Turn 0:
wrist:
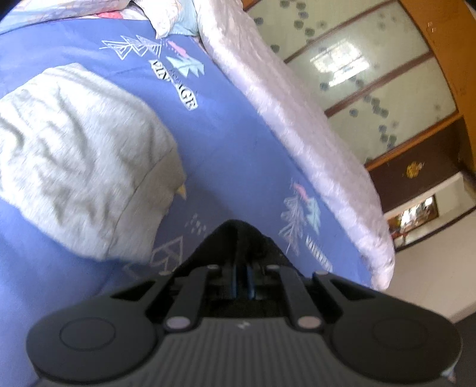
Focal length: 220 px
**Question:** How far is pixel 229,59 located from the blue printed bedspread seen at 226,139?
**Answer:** 0.406 m

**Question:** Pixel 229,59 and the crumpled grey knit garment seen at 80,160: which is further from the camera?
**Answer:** pixel 229,59

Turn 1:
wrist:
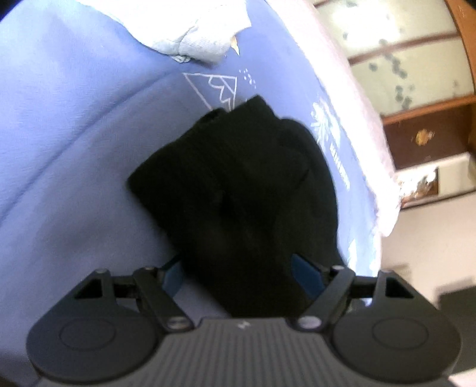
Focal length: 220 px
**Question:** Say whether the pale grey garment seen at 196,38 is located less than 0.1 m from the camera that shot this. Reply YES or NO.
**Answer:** NO

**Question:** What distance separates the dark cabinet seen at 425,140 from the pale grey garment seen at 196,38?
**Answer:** 2.720 m

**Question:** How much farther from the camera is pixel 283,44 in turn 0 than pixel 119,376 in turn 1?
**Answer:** 1.529 m

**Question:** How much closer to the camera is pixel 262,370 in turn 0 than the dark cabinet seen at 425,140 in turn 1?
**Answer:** 1.752 m

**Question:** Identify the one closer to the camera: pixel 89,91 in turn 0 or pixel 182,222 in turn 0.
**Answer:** pixel 89,91 in turn 0

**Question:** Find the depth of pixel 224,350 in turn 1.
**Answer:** 0.048 m

